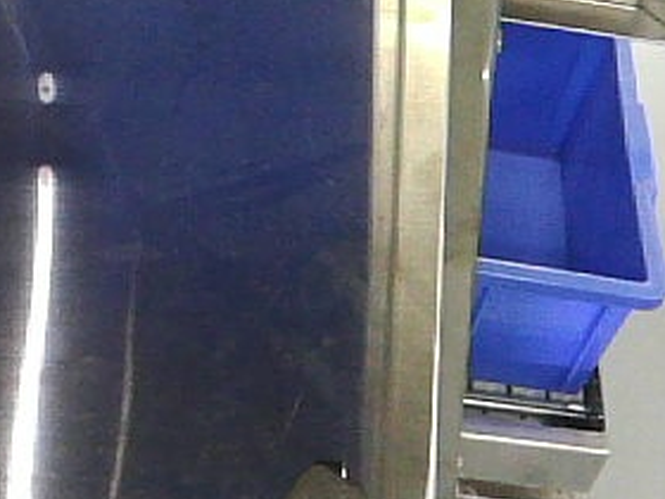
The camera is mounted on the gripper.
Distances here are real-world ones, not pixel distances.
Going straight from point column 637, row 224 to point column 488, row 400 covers 238 millimeters.
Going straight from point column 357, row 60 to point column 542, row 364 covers 662 millimeters.
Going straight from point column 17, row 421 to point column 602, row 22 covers 426 millimeters.
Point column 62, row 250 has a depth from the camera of 429 millimeters.
